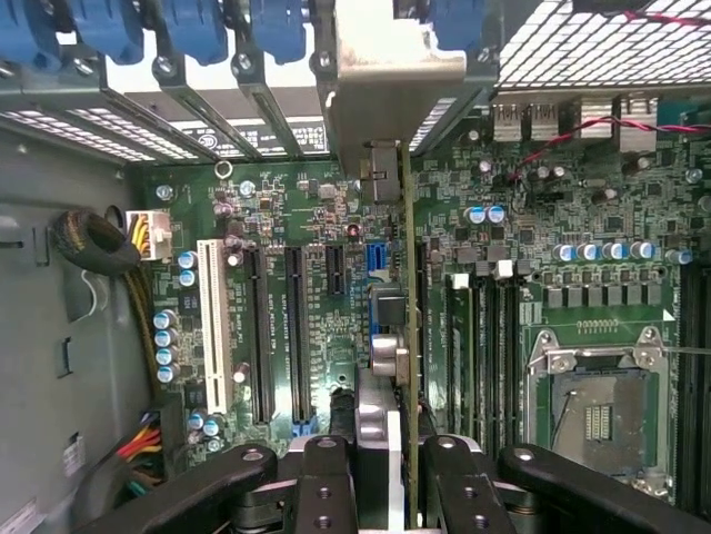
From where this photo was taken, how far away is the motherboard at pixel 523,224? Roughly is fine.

22cm

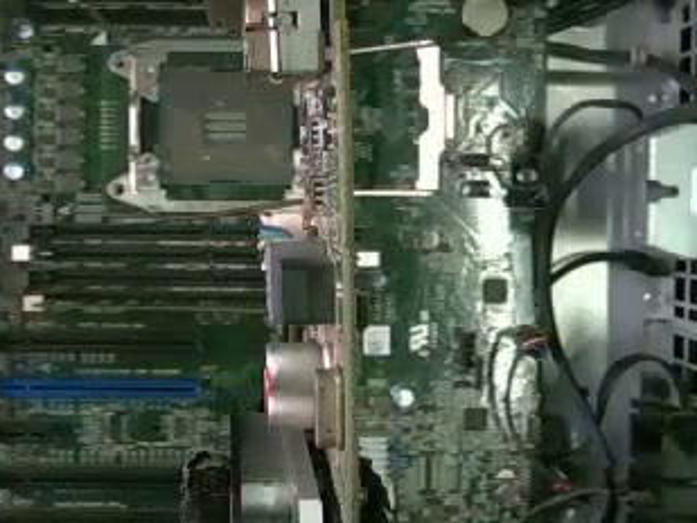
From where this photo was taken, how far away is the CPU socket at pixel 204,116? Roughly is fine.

38cm

